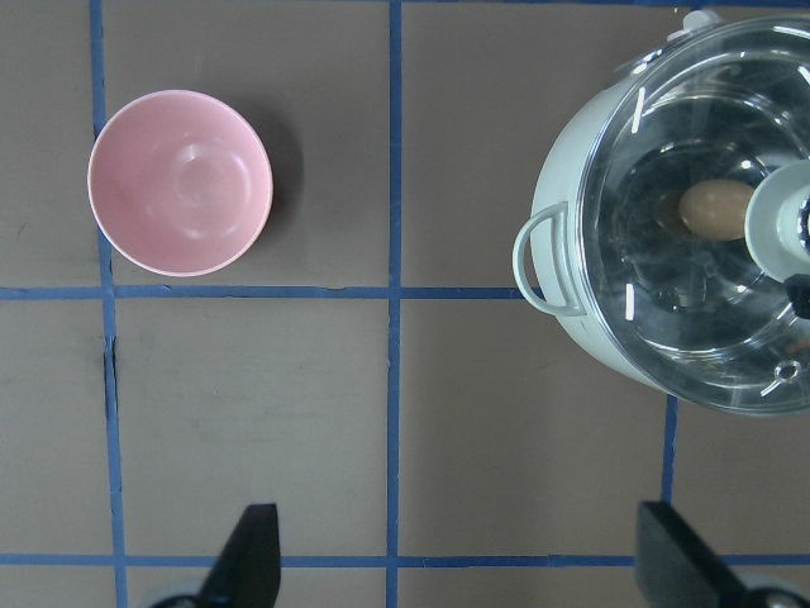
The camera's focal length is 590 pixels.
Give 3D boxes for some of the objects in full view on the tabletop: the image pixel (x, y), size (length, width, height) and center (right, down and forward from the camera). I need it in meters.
1. pink bowl: [180, 184], [0.132, 0.129, 0.052], [-0.168, -0.092, 0.460] m

